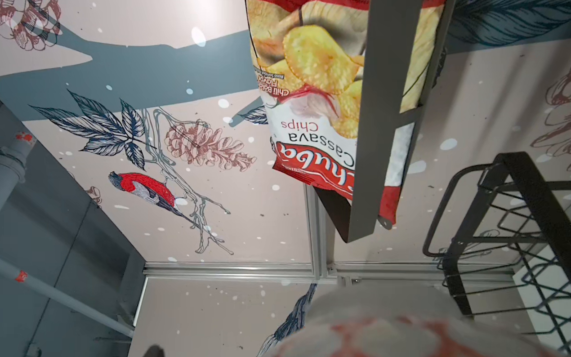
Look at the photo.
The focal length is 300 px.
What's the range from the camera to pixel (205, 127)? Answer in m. 0.509 m.
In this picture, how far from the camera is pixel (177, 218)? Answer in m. 0.715 m.
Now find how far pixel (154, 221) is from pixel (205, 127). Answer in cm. 35.2 cm.
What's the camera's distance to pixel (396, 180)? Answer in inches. 13.5 in.
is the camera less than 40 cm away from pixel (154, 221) No.
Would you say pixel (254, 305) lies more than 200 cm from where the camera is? No.
